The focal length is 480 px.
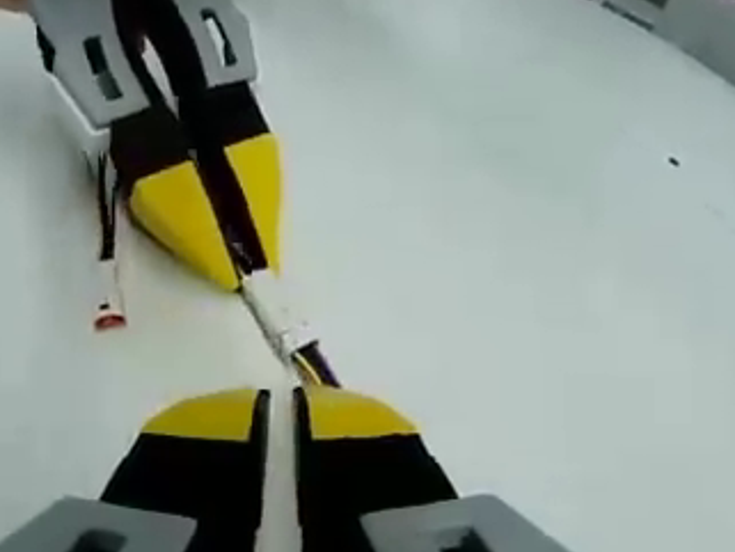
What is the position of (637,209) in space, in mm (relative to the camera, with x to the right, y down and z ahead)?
(172, -32, 270)

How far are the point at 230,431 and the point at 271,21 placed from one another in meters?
0.365

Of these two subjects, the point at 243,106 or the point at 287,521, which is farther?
the point at 243,106

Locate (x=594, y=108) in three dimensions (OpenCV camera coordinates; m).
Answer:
(0.202, -0.131, 0.369)

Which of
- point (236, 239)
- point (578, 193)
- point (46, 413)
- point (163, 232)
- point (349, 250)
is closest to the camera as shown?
point (46, 413)

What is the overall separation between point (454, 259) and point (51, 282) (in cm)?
16.1

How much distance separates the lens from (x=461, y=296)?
0.192 m

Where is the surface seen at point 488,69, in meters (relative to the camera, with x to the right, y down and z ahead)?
(0.109, -0.167, 0.374)

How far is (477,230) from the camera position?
223 millimetres

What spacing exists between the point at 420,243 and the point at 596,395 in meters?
0.099

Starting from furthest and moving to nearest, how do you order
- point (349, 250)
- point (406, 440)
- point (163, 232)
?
point (349, 250) > point (163, 232) > point (406, 440)

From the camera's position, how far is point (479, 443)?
150 millimetres

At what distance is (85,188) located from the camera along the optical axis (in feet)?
0.602

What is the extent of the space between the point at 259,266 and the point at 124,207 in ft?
0.223

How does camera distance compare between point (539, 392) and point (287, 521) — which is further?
point (539, 392)

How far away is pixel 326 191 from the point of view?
219 millimetres

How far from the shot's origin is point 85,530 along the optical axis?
0.054 m

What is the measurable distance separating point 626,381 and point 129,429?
0.182 metres

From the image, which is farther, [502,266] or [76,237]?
[502,266]

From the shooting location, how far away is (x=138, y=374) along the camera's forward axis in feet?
0.451

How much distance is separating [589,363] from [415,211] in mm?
104

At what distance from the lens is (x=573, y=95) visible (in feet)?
1.243

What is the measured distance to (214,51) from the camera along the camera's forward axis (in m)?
0.156
